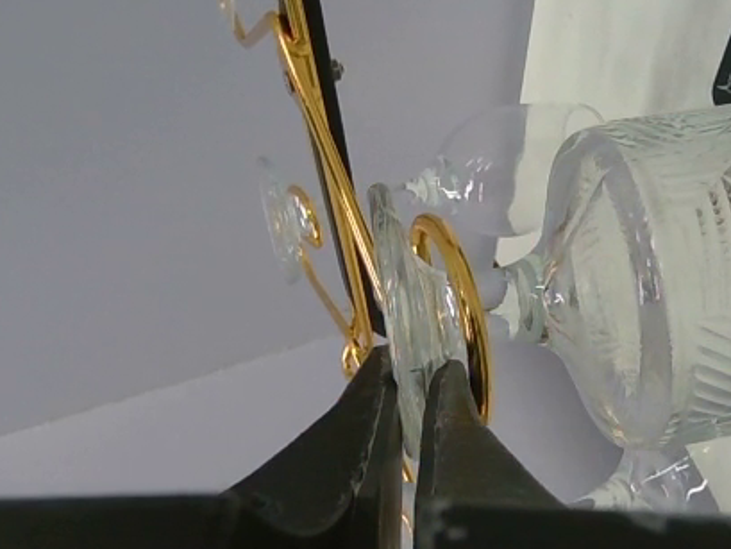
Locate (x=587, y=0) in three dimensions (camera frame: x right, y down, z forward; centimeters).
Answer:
(16.2, -20.0, 50.1)

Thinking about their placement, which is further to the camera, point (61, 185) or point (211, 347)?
point (211, 347)

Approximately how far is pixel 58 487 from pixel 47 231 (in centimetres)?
24.8

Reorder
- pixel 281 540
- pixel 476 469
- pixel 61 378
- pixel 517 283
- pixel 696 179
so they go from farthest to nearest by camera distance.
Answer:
pixel 61 378 → pixel 517 283 → pixel 696 179 → pixel 476 469 → pixel 281 540

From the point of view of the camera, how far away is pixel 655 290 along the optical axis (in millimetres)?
113

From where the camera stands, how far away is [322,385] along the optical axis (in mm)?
742

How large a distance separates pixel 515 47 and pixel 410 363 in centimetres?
54.2

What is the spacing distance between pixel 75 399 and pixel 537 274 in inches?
25.99

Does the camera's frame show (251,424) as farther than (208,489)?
Yes

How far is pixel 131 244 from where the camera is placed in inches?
24.27

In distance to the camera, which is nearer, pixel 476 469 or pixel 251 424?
pixel 476 469

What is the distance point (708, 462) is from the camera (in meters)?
0.484

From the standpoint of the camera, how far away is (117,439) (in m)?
0.705

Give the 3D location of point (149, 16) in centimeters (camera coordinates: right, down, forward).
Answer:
(-14.7, -17.6, 50.1)

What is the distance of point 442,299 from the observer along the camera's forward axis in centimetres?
13.2

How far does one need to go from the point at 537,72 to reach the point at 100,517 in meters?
0.608

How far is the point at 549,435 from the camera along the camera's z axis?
2.247 feet

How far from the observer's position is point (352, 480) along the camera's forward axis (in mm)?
81

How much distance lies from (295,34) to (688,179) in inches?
4.75

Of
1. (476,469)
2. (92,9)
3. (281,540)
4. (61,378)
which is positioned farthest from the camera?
(61,378)

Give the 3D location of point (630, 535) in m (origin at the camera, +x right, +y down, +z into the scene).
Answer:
(0.012, 0.012, 0.031)

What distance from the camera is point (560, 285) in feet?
0.440

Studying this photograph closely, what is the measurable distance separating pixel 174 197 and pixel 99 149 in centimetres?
7.2
